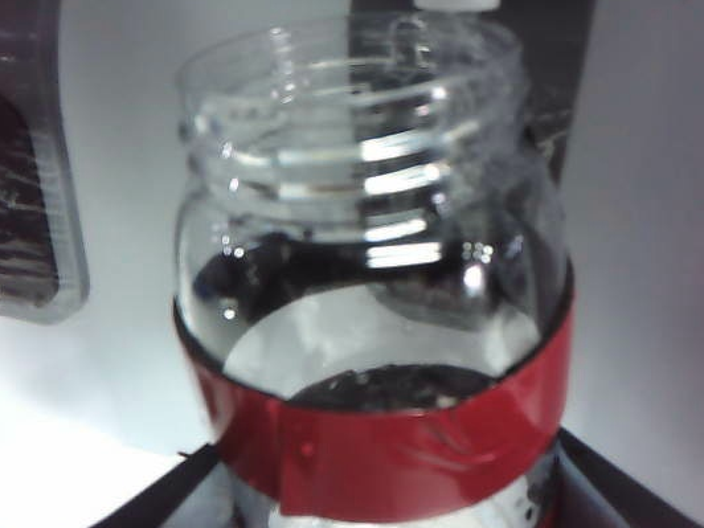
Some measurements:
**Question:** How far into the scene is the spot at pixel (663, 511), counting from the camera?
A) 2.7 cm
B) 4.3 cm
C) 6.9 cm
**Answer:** C

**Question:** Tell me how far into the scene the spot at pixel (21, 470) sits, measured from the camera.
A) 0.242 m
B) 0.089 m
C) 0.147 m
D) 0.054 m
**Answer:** A

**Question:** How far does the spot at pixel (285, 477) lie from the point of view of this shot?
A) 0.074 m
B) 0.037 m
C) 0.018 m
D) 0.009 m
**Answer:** A

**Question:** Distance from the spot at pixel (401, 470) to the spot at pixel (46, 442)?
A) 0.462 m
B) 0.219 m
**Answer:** B

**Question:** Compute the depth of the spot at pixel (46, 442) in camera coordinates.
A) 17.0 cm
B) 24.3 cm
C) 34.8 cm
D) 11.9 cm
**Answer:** B

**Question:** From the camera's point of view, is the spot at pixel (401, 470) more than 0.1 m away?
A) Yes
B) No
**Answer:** B

